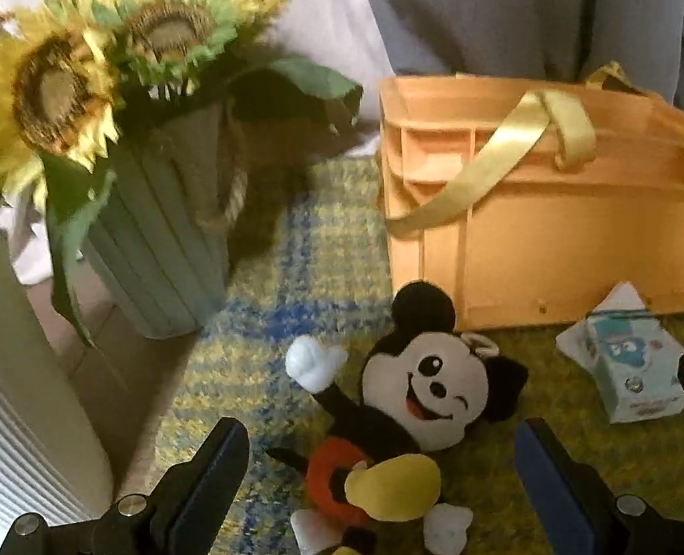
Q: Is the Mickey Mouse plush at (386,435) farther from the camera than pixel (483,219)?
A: no
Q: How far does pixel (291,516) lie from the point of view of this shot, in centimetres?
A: 16.3 cm
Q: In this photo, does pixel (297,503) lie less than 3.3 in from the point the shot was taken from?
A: no
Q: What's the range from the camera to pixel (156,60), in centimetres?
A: 15.3 cm
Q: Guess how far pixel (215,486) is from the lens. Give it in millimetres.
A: 83 mm
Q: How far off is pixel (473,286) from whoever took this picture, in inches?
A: 10.0 in
